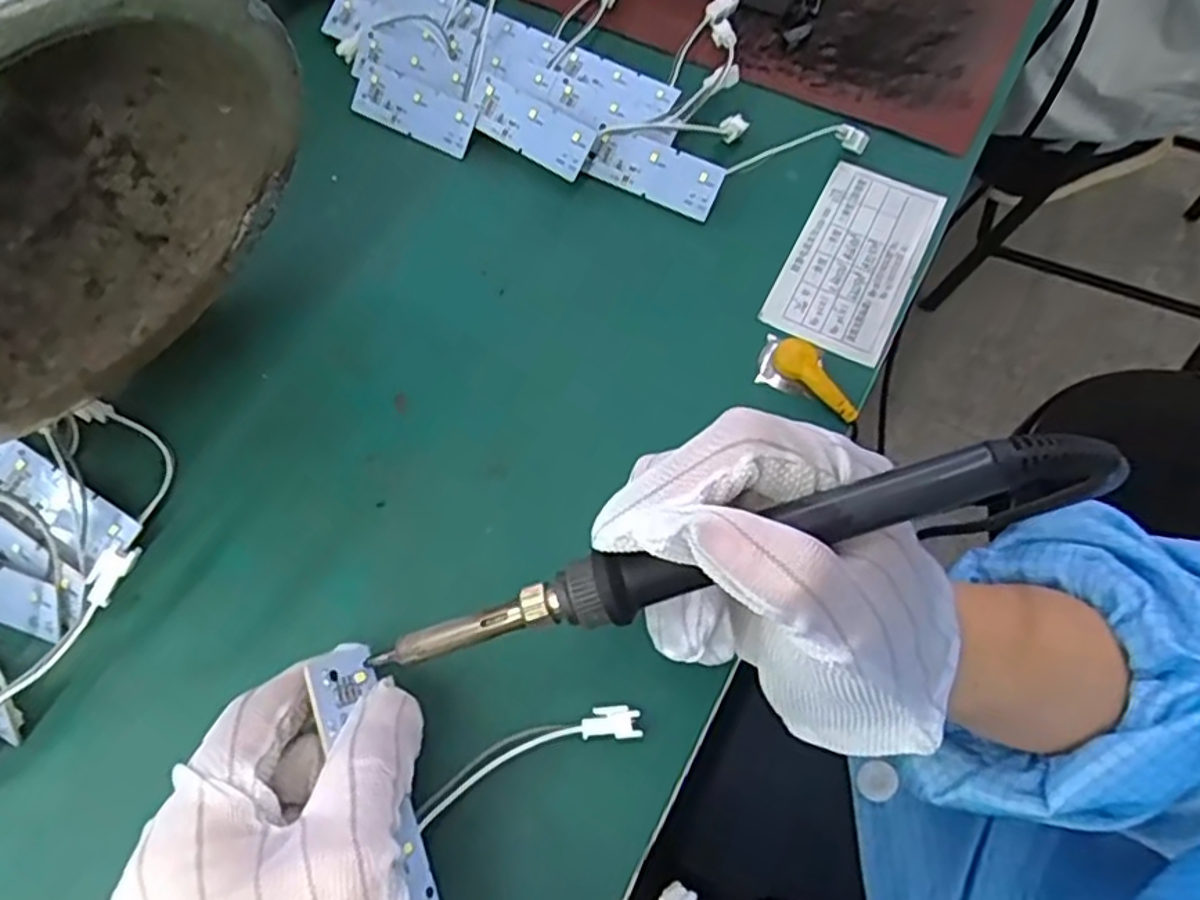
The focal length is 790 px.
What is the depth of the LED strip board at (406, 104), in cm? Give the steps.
Edges: (356, 82), (472, 135)
Physical span across the view ≈ 6.2 cm
Span in pixels = √((472 − 356)² + (135 − 82)²) = 128 px
Distance = focal length × physical span ÷ span in pixels = 790 × 6.2 ÷ 128 = 38.3 cm
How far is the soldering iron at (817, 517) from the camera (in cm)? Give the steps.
Edges: (375, 656), (1129, 465)
Physical span across the view ≈ 21.0 cm
Span in pixels = √((1129 − 375)² + (656 − 465)²) = 778 px
Distance = focal length × physical span ÷ span in pixels = 790 × 21.0 ÷ 778 = 21.3 cm
